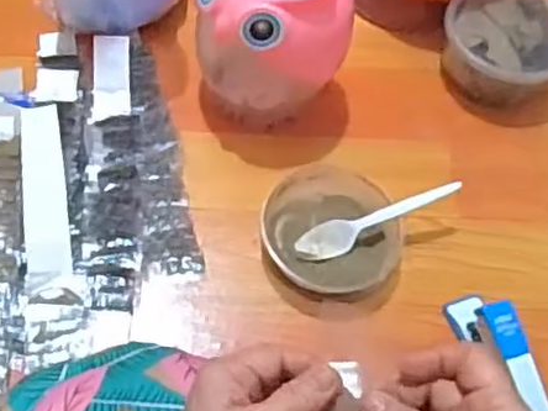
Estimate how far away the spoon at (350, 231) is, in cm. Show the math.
Edges: (296, 240), (459, 190)
Physical span across the view ≈ 14.4 cm
Span in pixels = √((459 - 296)² + (240 - 190)²) = 170 px
Focal length ≈ 770 px
Depth = focal length · physical span / span in pixels = 770 · 14.4 / 170 = 65.2 cm
